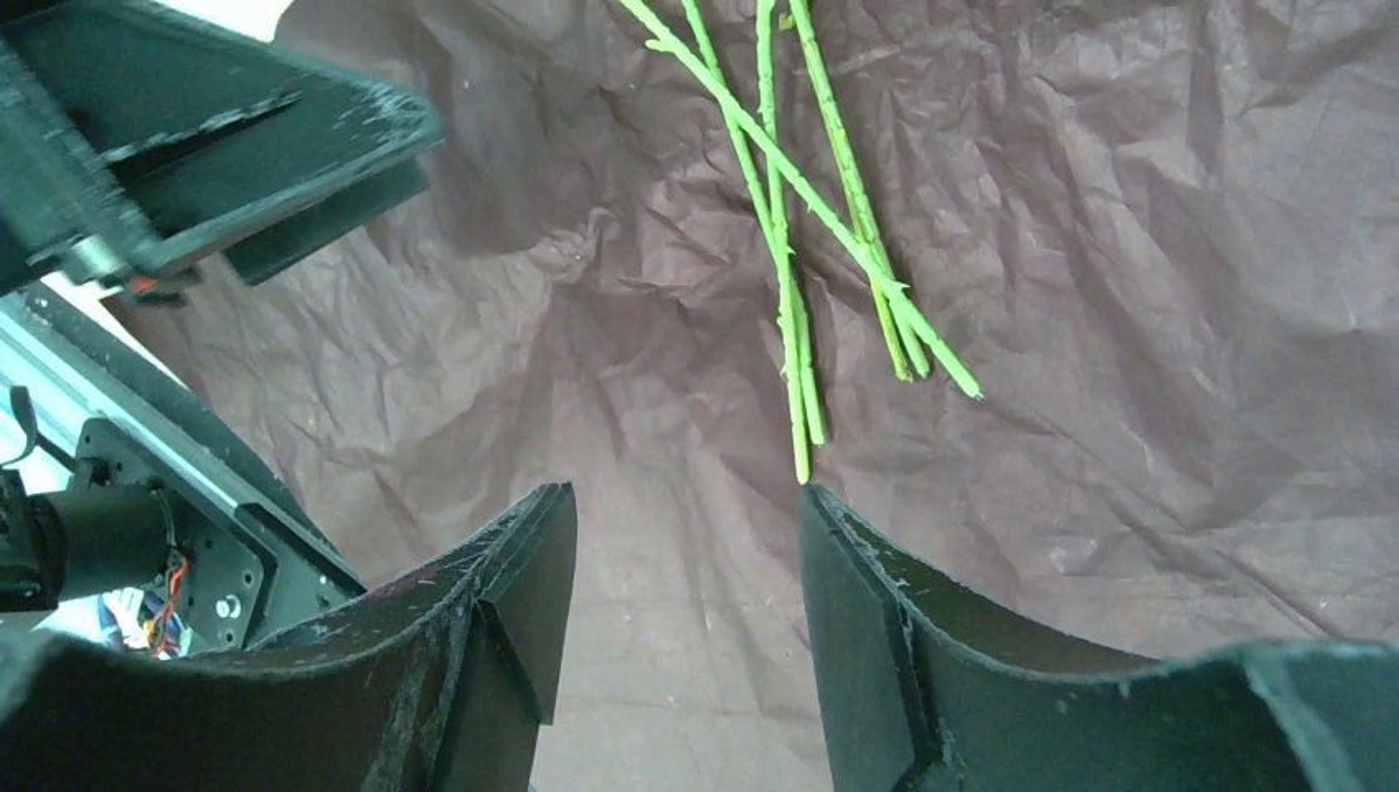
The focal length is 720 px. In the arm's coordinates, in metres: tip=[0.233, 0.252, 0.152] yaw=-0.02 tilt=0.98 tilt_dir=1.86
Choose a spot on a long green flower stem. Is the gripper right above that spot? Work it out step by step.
Long green flower stem: at (667, 42)
Where the gripper would land: (834, 468)
Gap right in the picture ~ -0.062 m
Gap up in the picture ~ 0.172 m
Picture right, in the arm's axes = (cos(yaw), sin(yaw)) = (cos(-0.02), sin(-0.02)) = (1.000, -0.020)
Picture up, in the arm's axes = (-sin(yaw), cos(yaw)) = (0.020, 1.000)
Move = gap right * picture right + gap up * picture up = -0.062 * (1.000, -0.020) + 0.172 * (0.020, 1.000) = (-0.059, 0.173) m
Target = tip + move = (0.233, 0.252) + (-0.059, 0.173) = (0.174, 0.425) m
Distance to move = sqrt((-0.059)**2 + 0.173**2) = 0.183 m
Lined up (within 0.02 m)? 0.183 >= 0.02, so no
